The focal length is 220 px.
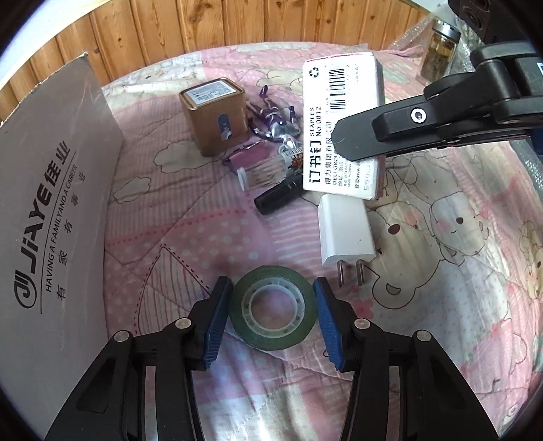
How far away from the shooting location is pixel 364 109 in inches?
3.04

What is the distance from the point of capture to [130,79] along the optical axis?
0.297 meters

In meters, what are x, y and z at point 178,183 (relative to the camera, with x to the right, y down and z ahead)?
(-0.075, -0.030, 0.160)

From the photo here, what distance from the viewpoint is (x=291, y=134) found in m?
0.181

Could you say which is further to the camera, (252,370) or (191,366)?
(252,370)

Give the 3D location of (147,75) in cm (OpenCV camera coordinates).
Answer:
(-23.9, -28.3, 29.7)

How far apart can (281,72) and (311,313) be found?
31.3 cm

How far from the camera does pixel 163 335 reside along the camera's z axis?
65 mm

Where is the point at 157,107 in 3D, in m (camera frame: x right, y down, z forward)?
(-0.148, -0.149, 0.224)

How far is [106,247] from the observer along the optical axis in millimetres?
131

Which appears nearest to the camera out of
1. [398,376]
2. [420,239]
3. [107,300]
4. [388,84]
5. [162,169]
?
[398,376]

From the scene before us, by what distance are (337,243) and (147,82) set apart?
395 mm

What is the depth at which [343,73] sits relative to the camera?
7.6 centimetres

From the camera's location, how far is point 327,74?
8.1 centimetres

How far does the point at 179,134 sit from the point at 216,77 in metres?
0.143

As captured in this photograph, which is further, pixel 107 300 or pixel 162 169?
pixel 162 169

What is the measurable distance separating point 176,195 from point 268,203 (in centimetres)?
7.2

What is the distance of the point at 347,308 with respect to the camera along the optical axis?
0.088 meters

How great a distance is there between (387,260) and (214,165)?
0.491 feet

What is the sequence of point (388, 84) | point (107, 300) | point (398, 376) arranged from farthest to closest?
1. point (388, 84)
2. point (107, 300)
3. point (398, 376)

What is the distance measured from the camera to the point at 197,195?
15.4 centimetres

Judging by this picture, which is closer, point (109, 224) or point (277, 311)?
point (277, 311)

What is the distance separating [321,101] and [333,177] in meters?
0.037
